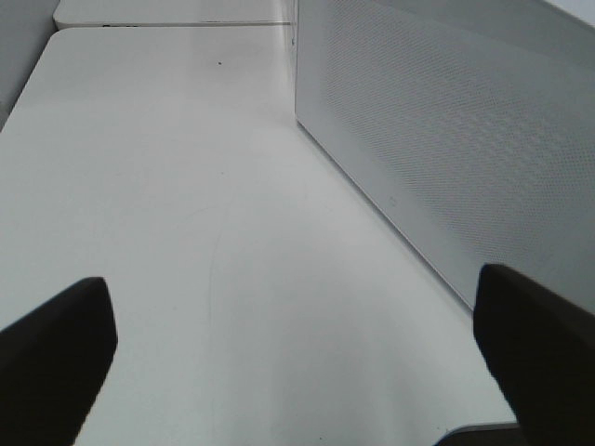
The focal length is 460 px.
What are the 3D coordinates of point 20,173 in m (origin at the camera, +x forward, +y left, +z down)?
(0.489, 0.290, -0.031)

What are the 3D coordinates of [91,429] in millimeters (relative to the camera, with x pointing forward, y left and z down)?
(322, 142, 158)

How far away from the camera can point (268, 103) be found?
57.5 cm

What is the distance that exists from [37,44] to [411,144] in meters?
0.56

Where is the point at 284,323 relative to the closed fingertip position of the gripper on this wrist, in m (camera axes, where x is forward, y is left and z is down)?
(0.257, 0.009, 0.068)

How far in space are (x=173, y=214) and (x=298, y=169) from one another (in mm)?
140

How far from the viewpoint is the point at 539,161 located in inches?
10.78

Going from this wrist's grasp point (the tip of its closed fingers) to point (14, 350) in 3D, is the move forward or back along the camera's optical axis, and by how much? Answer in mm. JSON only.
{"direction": "back", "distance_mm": 35}

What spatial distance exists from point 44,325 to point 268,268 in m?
0.32

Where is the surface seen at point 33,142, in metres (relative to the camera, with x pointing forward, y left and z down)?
(0.521, 0.296, -0.068)

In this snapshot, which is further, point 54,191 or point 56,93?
point 56,93

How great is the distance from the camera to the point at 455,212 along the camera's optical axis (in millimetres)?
358

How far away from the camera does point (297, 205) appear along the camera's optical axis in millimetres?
465

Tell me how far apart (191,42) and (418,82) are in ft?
1.42

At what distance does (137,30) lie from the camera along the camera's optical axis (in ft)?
2.26

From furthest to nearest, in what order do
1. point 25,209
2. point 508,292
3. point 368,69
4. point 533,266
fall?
point 25,209 > point 368,69 > point 533,266 > point 508,292

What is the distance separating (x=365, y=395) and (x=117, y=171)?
0.34 metres

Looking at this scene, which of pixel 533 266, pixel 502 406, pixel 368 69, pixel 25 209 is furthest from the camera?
pixel 25 209

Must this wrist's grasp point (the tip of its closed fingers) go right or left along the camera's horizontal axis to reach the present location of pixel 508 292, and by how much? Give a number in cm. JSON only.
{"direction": "right", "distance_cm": 4.7}

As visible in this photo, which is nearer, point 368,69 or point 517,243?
point 517,243

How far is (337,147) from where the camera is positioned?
19.27 inches

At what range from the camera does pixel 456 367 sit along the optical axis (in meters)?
0.36

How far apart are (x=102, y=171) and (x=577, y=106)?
0.43 metres

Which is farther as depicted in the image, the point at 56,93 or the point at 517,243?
the point at 56,93

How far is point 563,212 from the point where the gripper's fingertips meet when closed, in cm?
21.9

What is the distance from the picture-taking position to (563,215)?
27.2cm

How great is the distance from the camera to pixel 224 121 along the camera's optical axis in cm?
55.2
